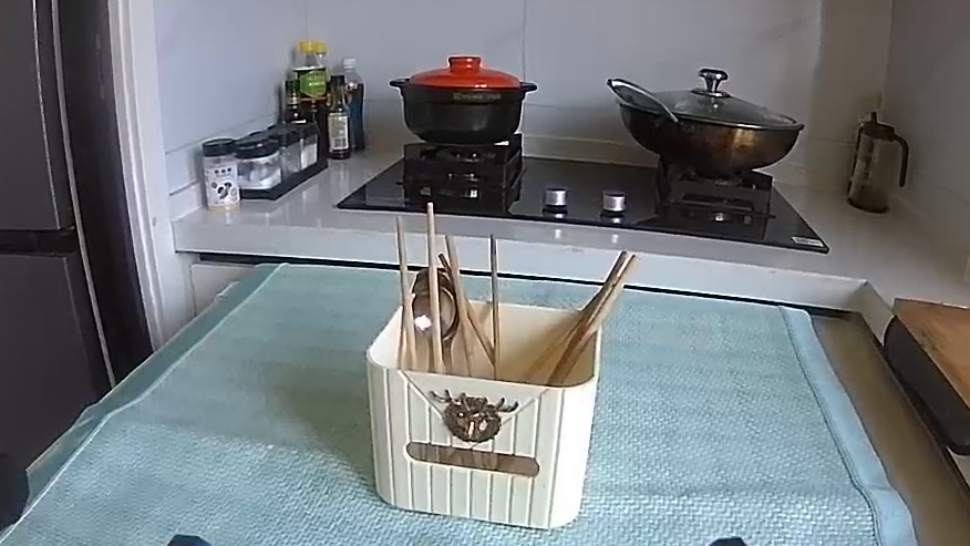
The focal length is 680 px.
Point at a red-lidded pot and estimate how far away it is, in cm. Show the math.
Position in the image: (463, 102)
Edges: (403, 100), (523, 100)
Span in pixels = 523 - 403 = 120 px
Real span ≈ 20.3 cm
Depth = focal length * real span / span in pixels = 680 * 20.3 / 120 = 115.0 cm
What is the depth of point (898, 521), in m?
0.473
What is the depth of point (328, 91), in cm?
132.0
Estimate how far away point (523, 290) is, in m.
0.878
